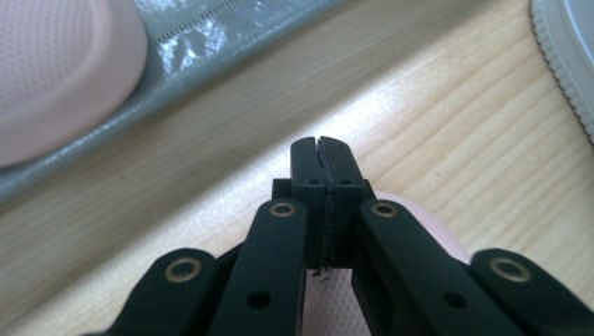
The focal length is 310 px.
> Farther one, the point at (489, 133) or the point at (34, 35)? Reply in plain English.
The more distant is the point at (489, 133).
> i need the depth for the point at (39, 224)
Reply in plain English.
Around 0.116 m.
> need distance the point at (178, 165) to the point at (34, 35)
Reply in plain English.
It's about 0.063 m.
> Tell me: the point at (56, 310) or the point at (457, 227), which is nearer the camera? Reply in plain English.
I'd say the point at (56, 310).
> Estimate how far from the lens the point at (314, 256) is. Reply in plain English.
Maybe 0.087 m.
